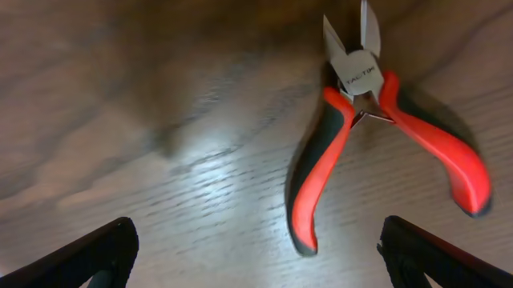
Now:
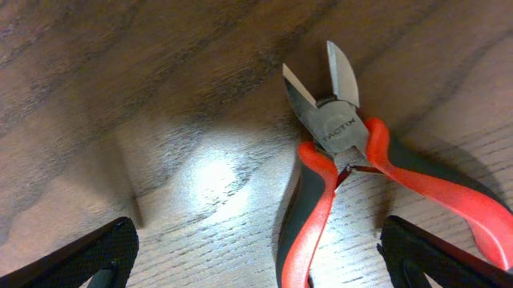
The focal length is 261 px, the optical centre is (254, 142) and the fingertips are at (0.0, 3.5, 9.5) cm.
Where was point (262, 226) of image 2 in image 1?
[279, 165]
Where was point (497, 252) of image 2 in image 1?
[469, 197]
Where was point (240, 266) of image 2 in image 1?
[254, 201]
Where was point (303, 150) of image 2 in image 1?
[328, 92]
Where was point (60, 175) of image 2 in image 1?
[112, 101]
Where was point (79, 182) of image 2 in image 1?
[127, 109]
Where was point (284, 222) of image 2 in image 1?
[299, 163]
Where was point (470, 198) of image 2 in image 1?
[455, 146]
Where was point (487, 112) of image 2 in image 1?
[475, 80]
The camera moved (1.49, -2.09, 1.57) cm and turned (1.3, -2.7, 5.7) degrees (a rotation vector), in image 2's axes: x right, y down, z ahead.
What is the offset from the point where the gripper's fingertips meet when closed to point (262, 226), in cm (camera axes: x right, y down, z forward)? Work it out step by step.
In image 1: (279, 165)
Lens distortion: small
Corrected for the turn = (279, 165) rotated by (-1.3, 2.7, -5.7) degrees = (294, 168)
Disparity in y = 168 - 226 = -58 px
Pixels from centre = 168 - 142 = 26 px
Depth = (focal length * move down - pixels from centre * move ahead) / disparity = (261 * (-2.09) - 26 * 1.57) / (-58) = (-545.49 - 40.82) / (-58) = -586.31 / (-58) = 10.1 cm
Right of the camera = (x - centre x) * depth / focal length = (262 - 254) * 10.1 / 261 = 0.3 cm
Down from the camera = (y - centre y) * depth / focal length = (226 - 142) * 10.1 / 261 = 3.3 cm
Offset = (right, down, depth) - fingertips = (0.3, 3.3, 10.1) - (0.0, 3.5, 9.5) = (0.3, -0.2, 0.6) cm
If I closed now, would that point be between the fingertips? maybe
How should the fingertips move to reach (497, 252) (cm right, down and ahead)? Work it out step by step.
In image 1: (469, 197)
Lens distortion: small
Corrected for the turn = (469, 197) rotated by (-1.3, 2.7, -5.7) degrees = (496, 182)
Disparity in y = 182 - 252 = -70 px
Pixels from centre = 182 - 142 = 40 px
Depth = (focal length * move down - pixels from centre * move ahead) / disparity = (261 * (-2.09) - 40 * 1.57) / (-70) = (-545.49 - 62.8) / (-70) = -608.29 / (-70) = 8.7 cm
Right of the camera = (x - centre x) * depth / focal length = (497 - 254) * 8.7 / 261 = 8.1 cm
Down from the camera = (y - centre y) * depth / focal length = (252 - 142) * 8.7 / 261 = 3.7 cm
Offset = (right, down, depth) - fingertips = (8.1, 3.7, 8.7) - (0.0, 3.5, 9.5) = (8.1, 0.2, -0.8) cm
If I closed now, would that point be between the fingertips? no
